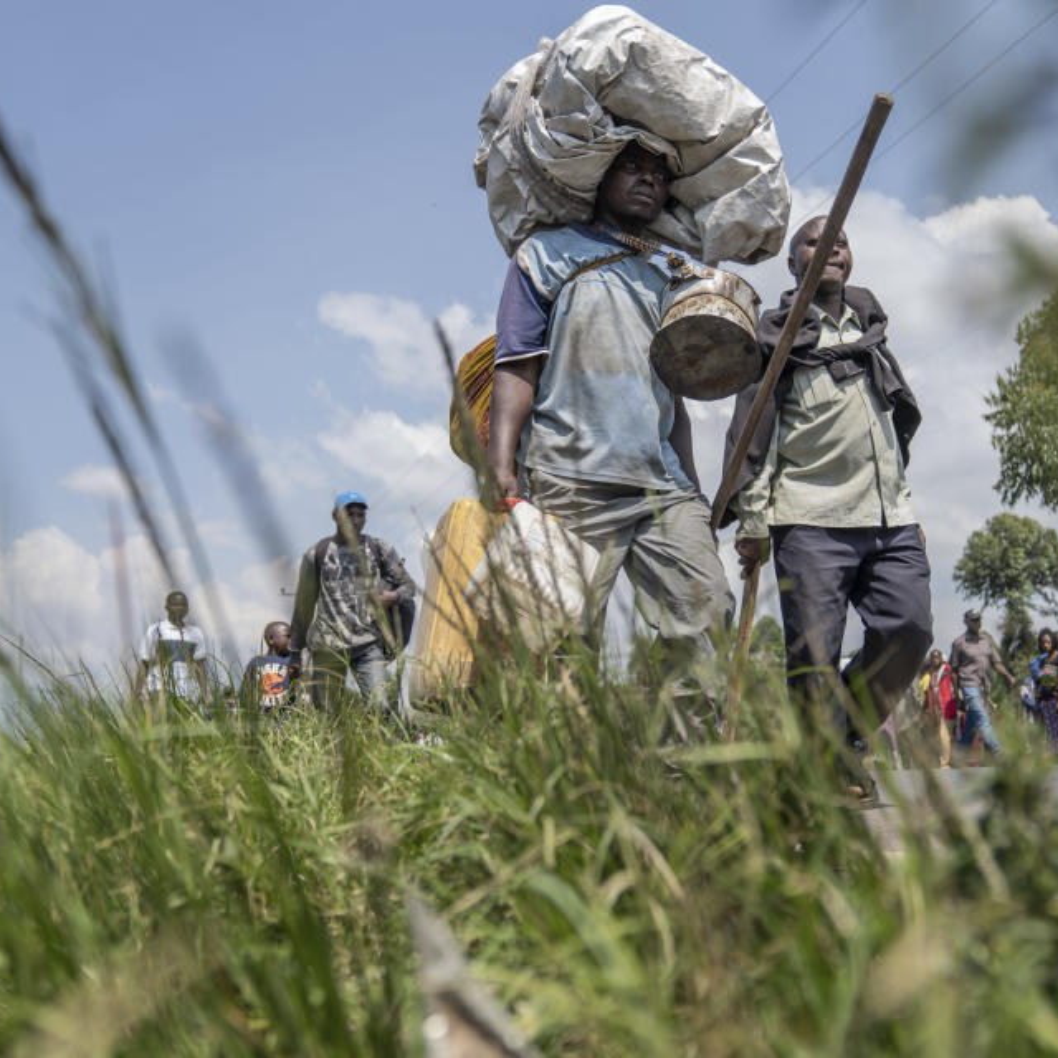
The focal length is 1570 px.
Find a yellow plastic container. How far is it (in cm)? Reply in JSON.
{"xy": [448, 602], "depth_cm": 357.2}
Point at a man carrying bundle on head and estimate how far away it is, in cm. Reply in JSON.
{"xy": [600, 298], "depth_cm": 437.5}
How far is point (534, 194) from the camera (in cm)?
465.1
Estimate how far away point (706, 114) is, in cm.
461.2
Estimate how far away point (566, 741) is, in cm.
253.2
